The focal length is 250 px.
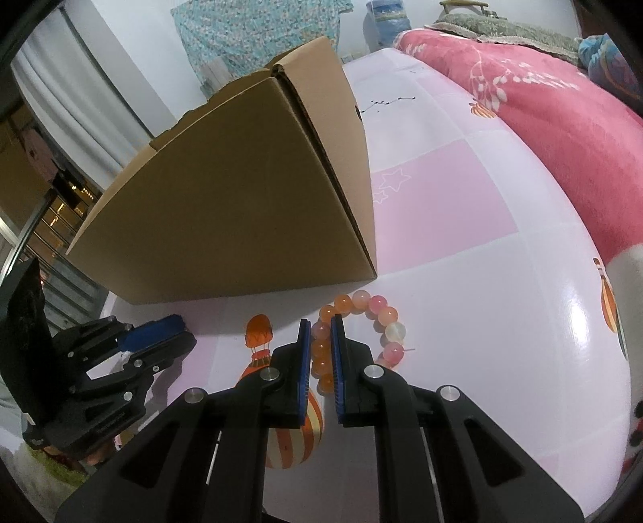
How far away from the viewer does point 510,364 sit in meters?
0.076

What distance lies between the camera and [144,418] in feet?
0.472

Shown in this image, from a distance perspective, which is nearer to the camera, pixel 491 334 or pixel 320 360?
pixel 491 334

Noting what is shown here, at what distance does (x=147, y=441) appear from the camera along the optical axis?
0.041m

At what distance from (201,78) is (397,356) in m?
2.257

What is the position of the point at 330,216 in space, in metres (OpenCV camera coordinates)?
(0.004, -0.020, 0.095)

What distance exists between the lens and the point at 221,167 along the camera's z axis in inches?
2.97

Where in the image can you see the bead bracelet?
(378,318)

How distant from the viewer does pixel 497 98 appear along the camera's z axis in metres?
0.160

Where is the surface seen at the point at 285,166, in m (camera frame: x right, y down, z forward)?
(-0.011, -0.033, 0.076)

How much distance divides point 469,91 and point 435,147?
0.154m

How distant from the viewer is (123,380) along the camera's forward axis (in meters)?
0.099

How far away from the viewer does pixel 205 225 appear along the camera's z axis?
101mm

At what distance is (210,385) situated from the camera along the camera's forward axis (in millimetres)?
139

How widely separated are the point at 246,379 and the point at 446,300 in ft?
0.311

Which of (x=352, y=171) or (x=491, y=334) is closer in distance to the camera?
(x=491, y=334)

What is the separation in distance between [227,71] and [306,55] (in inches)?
78.36

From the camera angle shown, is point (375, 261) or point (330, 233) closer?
point (330, 233)
